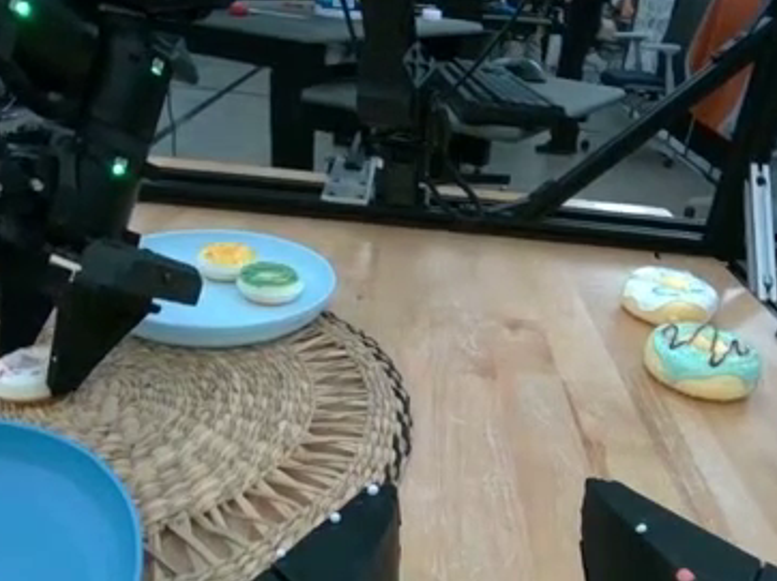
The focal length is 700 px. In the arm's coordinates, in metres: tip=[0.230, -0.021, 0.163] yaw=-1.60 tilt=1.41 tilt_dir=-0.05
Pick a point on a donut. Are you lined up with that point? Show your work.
Donut: pixel (18, 376)
Where the gripper would land if it went straight down: below the image
Error right in the image ~ -0.222 m
Error up in the image ~ 0.255 m
Image right, in the arm's axes = (cos(yaw), sin(yaw)) = (cos(-1.60), sin(-1.60)) = (-0.029, -1.000)
Image up, in the arm's axes = (-sin(yaw), cos(yaw)) = (1.000, -0.029)
Move = error right * image right + error up * image up = -0.222 * (-0.029, -1.000) + 0.255 * (1.000, -0.029) = (0.261, 0.215) m
New position = tip + move = (0.230, -0.021) + (0.261, 0.215) = (0.491, 0.194) m
Length of the move = sqrt(0.261**2 + 0.215**2) = 0.338 m
Lined up (within 0.02 m)? 0.338 >= 0.02, so no
